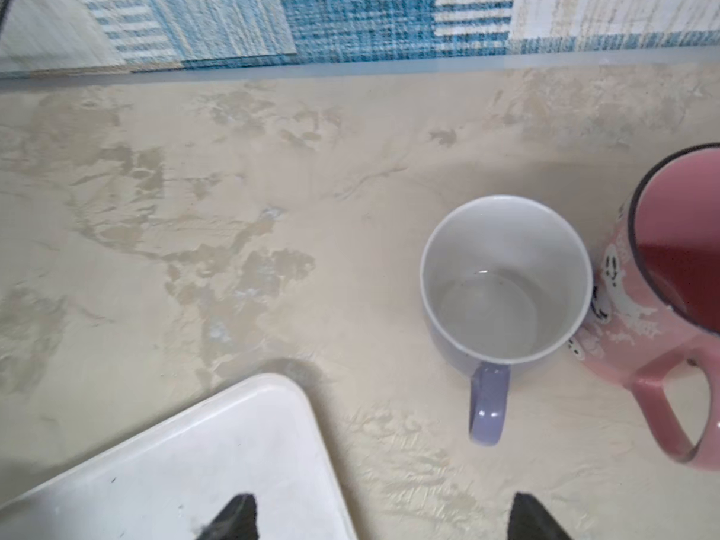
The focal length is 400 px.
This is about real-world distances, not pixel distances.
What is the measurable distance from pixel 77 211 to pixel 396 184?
0.297 metres

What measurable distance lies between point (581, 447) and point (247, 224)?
0.295 m

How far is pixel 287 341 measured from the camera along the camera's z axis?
303 mm

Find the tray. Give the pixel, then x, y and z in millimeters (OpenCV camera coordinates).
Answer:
[202, 468], at (-108, 129, 276)

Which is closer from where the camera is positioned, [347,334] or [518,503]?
[518,503]

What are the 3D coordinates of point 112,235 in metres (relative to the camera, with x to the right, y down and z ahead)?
(-0.218, -0.028, 0.373)

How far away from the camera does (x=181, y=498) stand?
0.892 feet

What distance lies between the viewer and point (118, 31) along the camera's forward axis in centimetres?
43.8

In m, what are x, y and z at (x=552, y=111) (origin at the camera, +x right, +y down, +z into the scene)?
(0.162, -0.124, 0.335)

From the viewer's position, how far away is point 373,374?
0.922 feet

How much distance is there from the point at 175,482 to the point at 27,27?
1.513ft

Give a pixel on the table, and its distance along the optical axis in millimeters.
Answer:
[130,222], 375 millimeters

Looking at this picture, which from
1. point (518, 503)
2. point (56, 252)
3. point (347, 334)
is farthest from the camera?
point (56, 252)

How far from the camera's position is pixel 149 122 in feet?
1.371

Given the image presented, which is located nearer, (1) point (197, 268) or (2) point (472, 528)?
(2) point (472, 528)

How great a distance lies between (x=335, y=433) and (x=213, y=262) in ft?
0.548

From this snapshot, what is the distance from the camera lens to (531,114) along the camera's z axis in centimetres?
33.7

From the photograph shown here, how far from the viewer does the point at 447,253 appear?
0.785 feet

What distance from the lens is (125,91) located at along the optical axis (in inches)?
17.37
